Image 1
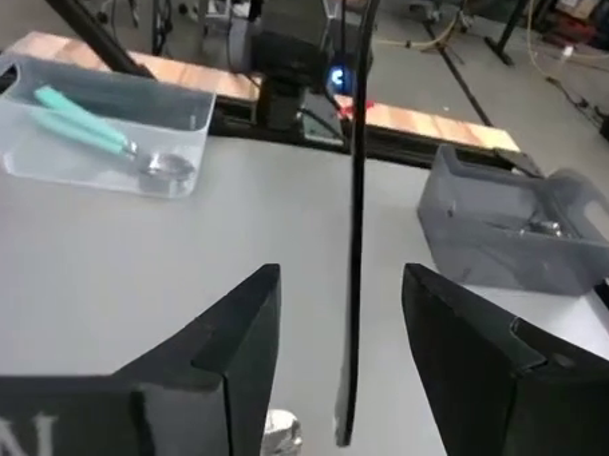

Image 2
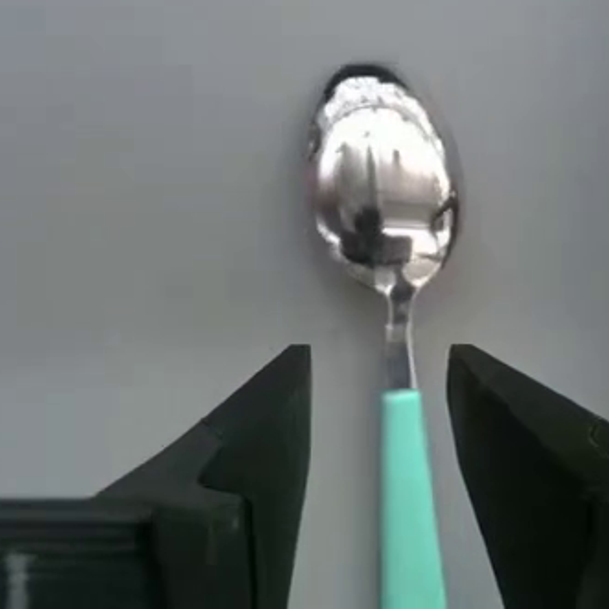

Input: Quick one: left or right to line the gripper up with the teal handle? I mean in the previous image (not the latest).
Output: left
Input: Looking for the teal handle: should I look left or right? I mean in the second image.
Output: right
